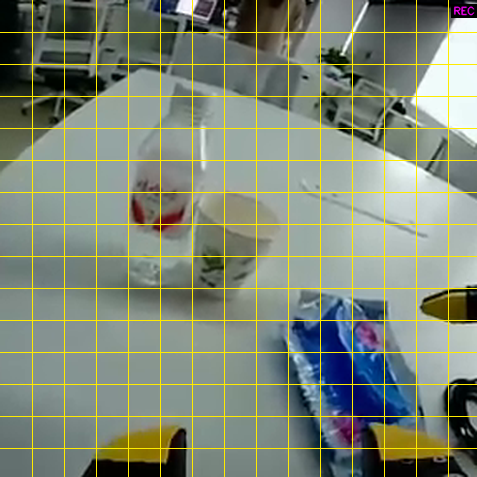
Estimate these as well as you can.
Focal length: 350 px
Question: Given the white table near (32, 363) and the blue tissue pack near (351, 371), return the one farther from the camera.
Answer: the blue tissue pack

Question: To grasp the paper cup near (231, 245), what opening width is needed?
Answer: 6.0 cm

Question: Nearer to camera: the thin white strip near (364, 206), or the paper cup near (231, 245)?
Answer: the paper cup

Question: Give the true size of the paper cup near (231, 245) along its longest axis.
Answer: 9.4 cm

